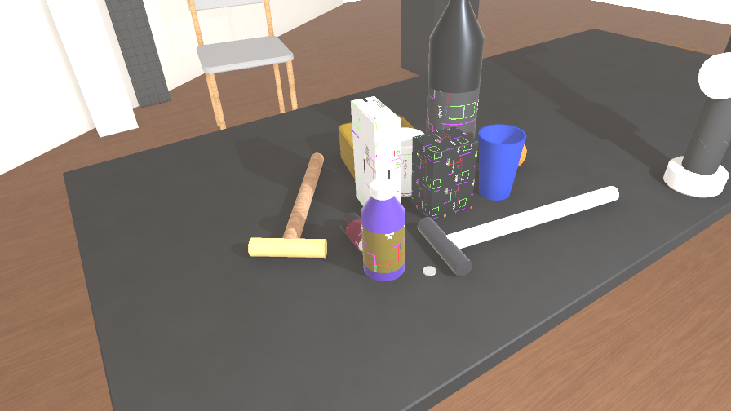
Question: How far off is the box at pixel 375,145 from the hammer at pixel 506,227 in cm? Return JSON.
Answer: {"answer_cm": 22.7}

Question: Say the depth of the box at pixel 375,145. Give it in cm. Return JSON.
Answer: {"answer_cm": 66.5}

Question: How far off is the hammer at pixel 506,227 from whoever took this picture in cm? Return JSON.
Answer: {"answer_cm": 69.9}

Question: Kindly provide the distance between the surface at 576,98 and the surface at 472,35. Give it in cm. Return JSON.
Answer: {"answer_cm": 51.8}

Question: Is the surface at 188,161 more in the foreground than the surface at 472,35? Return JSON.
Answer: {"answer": false}

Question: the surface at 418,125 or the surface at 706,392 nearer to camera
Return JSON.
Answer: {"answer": "surface at 418,125"}

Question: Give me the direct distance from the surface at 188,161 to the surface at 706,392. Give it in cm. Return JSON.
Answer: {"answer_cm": 142.6}

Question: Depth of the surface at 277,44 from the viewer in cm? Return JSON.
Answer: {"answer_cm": 250.8}

